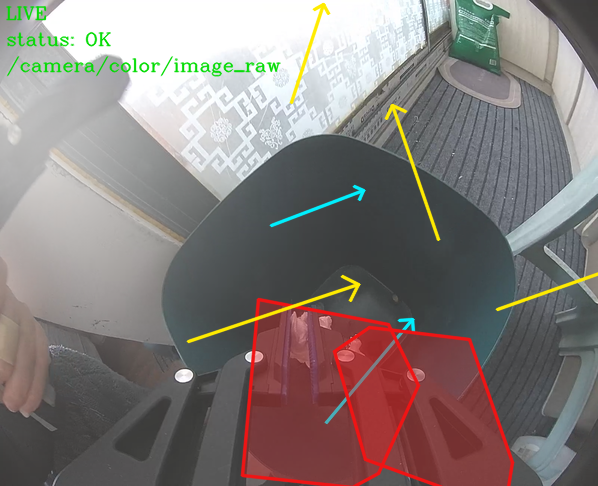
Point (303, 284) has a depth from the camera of 37.5 cm.
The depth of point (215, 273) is 21.7 cm.
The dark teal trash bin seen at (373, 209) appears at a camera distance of 23.0 cm.
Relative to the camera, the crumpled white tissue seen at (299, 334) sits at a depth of 11.1 cm.
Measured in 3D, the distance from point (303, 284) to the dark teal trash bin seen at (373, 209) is 18.9 cm.
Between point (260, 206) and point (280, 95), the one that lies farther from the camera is point (280, 95).
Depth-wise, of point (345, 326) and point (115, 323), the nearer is point (115, 323).
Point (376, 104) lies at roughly 41.3 cm from the camera.
